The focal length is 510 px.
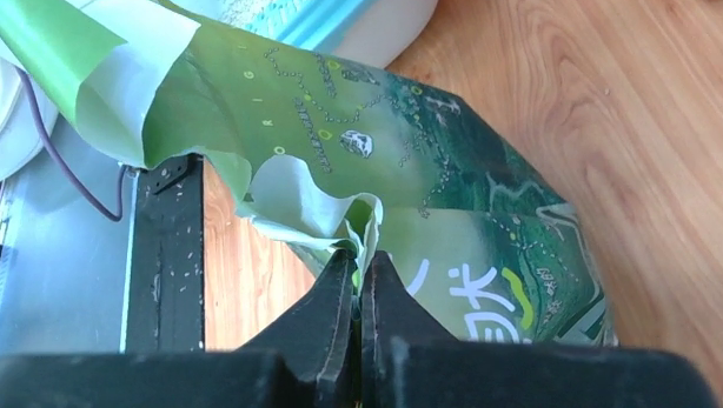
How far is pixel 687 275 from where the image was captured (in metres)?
0.263

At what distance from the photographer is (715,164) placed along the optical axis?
273 millimetres

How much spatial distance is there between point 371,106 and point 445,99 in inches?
1.93

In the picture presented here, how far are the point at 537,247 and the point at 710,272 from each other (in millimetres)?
131

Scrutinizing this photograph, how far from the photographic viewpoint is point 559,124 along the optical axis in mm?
335

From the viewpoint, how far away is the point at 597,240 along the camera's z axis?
29.5cm

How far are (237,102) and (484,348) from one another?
0.553 feet

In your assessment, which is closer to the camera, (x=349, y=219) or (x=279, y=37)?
(x=349, y=219)

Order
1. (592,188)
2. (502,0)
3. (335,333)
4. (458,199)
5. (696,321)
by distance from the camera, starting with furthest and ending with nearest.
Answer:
(502,0), (592,188), (696,321), (458,199), (335,333)

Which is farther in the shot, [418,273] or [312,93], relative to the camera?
[312,93]

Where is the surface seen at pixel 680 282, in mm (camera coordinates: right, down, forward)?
(167, 41, 264)

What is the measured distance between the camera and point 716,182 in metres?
0.270

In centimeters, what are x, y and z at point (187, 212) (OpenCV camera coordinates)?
(-19.2, 0.9, 55.6)

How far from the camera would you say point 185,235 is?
54.1 cm

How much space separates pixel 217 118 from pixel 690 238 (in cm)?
24.8

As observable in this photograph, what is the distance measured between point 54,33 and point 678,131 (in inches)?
12.10

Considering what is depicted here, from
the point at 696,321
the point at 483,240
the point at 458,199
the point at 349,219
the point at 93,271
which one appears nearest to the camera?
the point at 349,219

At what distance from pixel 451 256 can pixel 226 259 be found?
0.363 m

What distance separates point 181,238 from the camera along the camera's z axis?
544mm

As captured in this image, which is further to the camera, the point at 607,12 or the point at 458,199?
the point at 607,12

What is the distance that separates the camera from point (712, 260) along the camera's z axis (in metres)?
0.258

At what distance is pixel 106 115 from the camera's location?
0.132m

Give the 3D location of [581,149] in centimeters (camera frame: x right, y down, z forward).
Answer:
(13.9, -3.4, 32.1)
